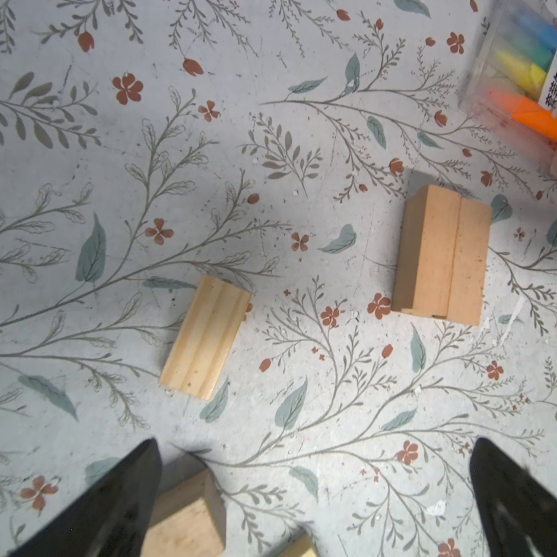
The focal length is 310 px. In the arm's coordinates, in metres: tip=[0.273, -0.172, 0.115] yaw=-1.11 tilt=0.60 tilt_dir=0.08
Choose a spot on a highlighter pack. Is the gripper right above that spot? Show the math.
Highlighter pack: at (545, 92)
Going straight down, the gripper lands at: (270, 382)
Offset right in the picture ≈ 0.204 m
Offset up in the picture ≈ 0.195 m
Picture right, in the arm's axes = (cos(yaw), sin(yaw)) = (cos(-1.11), sin(-1.11)) = (0.445, -0.896)
Picture up, in the arm's axes = (-sin(yaw), cos(yaw)) = (0.896, 0.445)
Move = offset right * picture right + offset up * picture up = 0.204 * (0.445, -0.896) + 0.195 * (0.896, 0.445) = (0.266, -0.096) m
Target = tip + move = (0.273, -0.172) + (0.266, -0.096) = (0.539, -0.268) m
Length of the move = sqrt(0.266^2 + (-0.096)^2) = 0.283 m
Lined up (within 0.02 m)? 0.283 >= 0.02, so no
